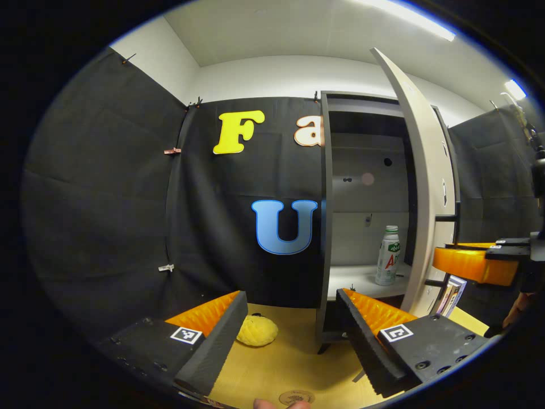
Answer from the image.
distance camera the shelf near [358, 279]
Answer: roughly 19.4in
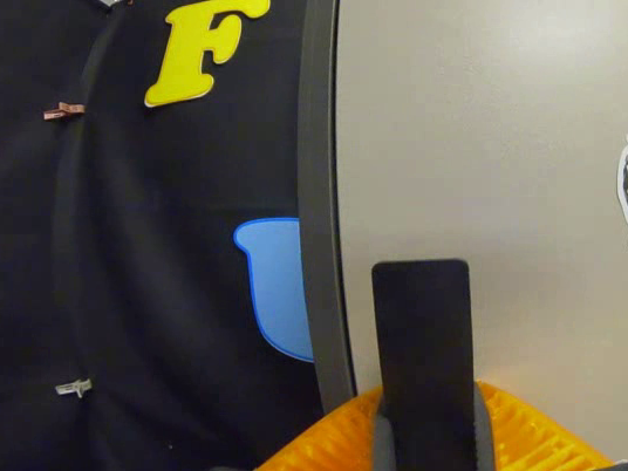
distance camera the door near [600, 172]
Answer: roughly 4.6in
